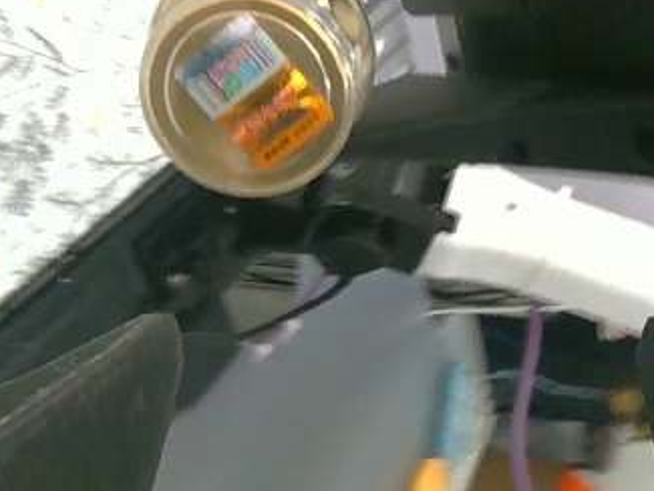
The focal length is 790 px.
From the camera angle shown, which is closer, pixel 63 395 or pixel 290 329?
pixel 63 395

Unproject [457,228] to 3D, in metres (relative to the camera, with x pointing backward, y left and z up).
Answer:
(-0.440, -0.074, 0.010)

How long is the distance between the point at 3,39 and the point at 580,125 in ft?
0.94

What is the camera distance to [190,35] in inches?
5.65

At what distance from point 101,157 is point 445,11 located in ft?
0.83

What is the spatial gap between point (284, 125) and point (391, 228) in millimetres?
297

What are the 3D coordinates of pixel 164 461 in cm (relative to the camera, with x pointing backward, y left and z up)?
(-48.3, 9.6, -12.9)

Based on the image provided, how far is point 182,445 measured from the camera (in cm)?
49.8

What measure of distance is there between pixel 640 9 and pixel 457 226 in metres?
0.27

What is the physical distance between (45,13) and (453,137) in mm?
268

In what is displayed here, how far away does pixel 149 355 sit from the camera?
0.14 meters

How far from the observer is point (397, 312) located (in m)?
0.76

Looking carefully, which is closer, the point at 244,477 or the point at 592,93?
the point at 592,93

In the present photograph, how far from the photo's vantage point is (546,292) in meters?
0.45

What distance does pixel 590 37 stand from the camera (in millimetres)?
191

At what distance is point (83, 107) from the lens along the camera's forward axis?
41.5 centimetres

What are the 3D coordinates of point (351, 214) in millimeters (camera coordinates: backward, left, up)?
(-448, -15, 18)

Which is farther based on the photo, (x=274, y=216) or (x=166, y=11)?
(x=274, y=216)

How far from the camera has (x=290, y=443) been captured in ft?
1.99

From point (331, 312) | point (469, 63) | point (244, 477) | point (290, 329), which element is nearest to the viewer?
point (469, 63)

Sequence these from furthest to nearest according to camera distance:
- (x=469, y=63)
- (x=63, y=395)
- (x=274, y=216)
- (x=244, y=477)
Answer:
(x=244, y=477) > (x=274, y=216) > (x=469, y=63) > (x=63, y=395)

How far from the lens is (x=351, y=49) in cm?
15.3

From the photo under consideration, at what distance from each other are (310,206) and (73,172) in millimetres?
132
